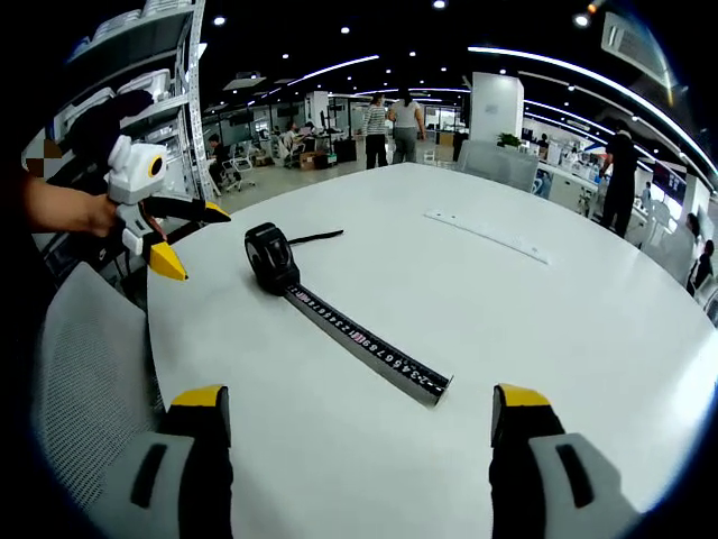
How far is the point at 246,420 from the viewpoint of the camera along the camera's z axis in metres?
0.160

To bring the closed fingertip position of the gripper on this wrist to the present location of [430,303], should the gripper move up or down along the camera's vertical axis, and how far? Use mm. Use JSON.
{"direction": "up", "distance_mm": 31}

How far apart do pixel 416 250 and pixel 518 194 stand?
0.515 m

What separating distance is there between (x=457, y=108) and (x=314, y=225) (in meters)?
5.590

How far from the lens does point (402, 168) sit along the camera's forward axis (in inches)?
26.65

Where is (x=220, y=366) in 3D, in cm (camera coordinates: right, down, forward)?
(-14.3, 9.1, 19.8)

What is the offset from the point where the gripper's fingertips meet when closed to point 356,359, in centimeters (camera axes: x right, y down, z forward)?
(-1.0, 1.6, 8.7)

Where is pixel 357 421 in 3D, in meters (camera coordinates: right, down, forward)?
(-0.004, 0.117, 0.167)

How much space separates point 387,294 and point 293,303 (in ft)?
0.360

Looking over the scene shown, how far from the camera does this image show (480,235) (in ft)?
1.263

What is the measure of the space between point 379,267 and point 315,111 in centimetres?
558.7

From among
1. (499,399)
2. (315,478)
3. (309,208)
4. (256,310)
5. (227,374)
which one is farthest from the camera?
(309,208)

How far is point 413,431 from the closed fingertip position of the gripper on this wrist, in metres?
0.080

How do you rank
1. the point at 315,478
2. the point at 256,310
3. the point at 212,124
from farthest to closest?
the point at 212,124 → the point at 256,310 → the point at 315,478

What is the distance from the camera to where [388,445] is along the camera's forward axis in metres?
0.151

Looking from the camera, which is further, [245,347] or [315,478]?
[245,347]

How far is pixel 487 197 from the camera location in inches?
21.10

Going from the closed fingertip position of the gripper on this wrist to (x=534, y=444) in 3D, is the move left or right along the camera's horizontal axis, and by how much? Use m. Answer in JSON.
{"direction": "right", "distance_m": 0.045}

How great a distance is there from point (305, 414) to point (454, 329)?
6.71 inches

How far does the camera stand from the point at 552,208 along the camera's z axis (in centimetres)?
53.9

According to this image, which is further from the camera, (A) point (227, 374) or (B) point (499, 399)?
(A) point (227, 374)

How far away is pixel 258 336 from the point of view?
0.229 m

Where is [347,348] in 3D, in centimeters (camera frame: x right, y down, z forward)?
(-1.5, 6.9, 22.1)

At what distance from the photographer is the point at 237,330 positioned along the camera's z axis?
0.762 feet

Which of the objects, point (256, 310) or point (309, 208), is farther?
point (309, 208)

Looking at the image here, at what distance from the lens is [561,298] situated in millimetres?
264

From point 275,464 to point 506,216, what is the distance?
58.1 cm
